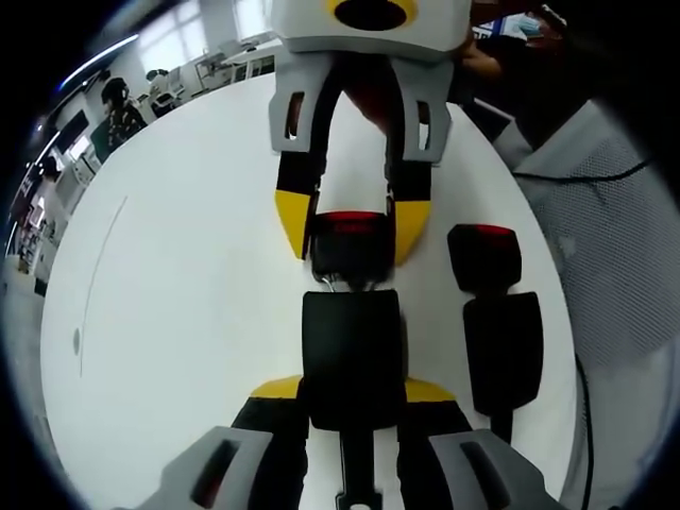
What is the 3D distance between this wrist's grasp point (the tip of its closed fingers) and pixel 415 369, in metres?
0.04

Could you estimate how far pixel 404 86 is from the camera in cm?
8.5

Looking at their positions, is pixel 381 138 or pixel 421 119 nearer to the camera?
pixel 421 119

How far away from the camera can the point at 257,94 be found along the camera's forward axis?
30.3 centimetres

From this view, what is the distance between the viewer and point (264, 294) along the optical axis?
14.3 cm

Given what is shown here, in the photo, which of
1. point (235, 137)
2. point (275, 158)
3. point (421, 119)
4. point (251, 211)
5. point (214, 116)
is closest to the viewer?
point (421, 119)

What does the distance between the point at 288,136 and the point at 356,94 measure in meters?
0.06

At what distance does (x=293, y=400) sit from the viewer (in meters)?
0.08

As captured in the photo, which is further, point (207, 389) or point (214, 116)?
point (214, 116)

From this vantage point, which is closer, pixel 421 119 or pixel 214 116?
pixel 421 119

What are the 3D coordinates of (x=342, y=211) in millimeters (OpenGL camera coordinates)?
(-5, 36, -138)

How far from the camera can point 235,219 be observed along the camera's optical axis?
17.0 cm

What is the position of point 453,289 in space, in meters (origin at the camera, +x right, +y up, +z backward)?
(0.070, -0.014, -0.142)

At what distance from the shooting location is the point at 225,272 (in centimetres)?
15.0

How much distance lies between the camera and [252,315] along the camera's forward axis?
137mm

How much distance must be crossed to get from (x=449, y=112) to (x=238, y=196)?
31.7 cm

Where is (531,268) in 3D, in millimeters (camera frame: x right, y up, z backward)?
(157, 1, -147)

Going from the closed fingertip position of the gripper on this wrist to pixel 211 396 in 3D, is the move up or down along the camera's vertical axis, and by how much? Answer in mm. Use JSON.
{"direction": "down", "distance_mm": 27}

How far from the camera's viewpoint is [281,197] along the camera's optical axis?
4.67 inches

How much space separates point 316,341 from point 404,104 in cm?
12.7

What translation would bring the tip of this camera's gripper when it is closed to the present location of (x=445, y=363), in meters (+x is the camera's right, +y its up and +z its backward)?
(0.056, 0.000, -0.007)

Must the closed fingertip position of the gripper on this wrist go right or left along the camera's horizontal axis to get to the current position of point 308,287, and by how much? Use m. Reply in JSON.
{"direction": "left", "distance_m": 0.030}

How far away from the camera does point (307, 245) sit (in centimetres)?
14.7

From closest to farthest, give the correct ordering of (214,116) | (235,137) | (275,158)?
(275,158) → (235,137) → (214,116)

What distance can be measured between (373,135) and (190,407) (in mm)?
302

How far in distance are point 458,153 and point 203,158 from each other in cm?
30.7
